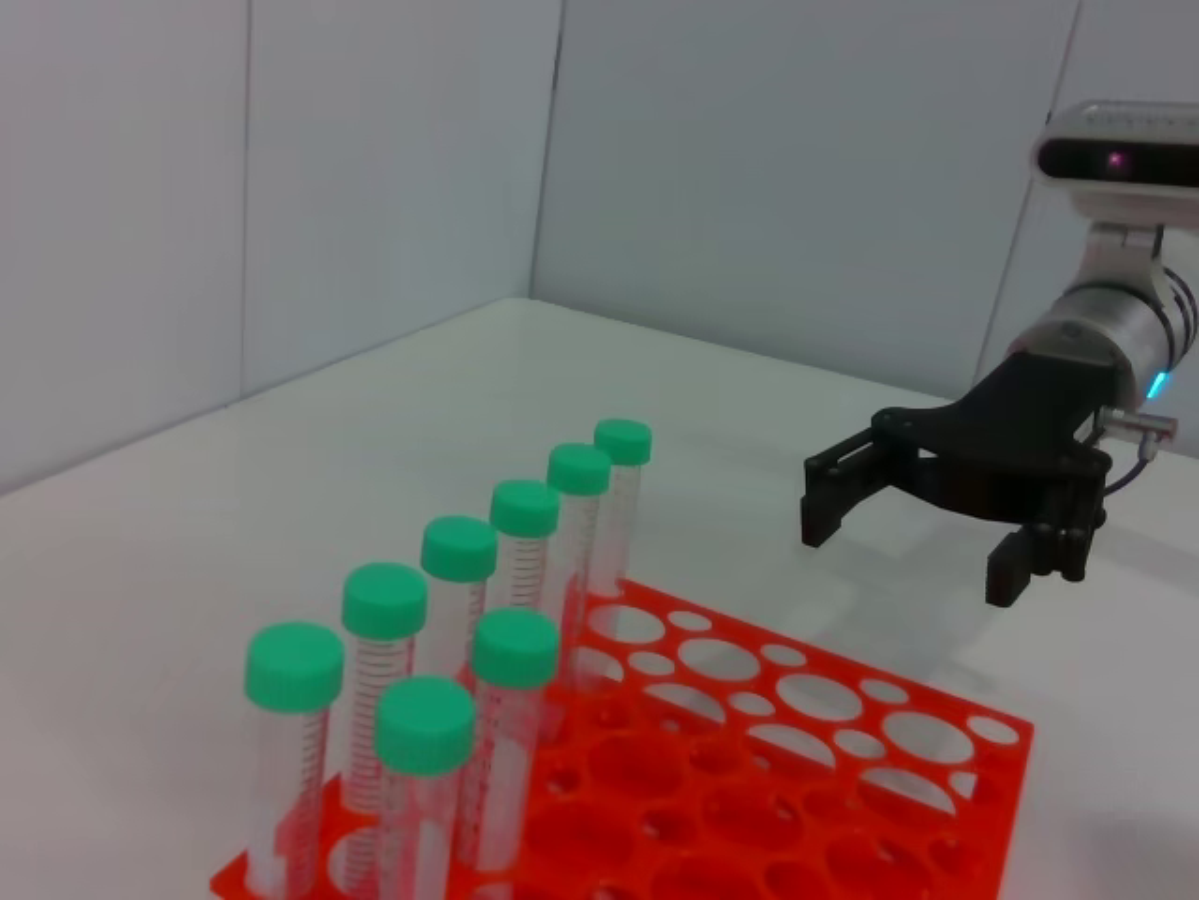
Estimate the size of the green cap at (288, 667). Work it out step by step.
Physical span ≈ 2.0 cm
Endpoints: (247, 664), (340, 671)
Span in the image = √((340 - 247)² + (671 - 664)²) = 93 px
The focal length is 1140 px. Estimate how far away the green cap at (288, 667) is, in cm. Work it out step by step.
Depth = focal length · physical span / span in the image = 1140 · 2.0 / 93 = 24.5 cm
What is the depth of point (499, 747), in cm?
28.4
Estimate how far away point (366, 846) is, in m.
0.29
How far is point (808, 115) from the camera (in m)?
0.88
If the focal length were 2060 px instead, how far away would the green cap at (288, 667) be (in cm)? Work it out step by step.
Depth = focal length · physical span / span in the image = 2060 · 2.0 / 93 = 44.3 cm
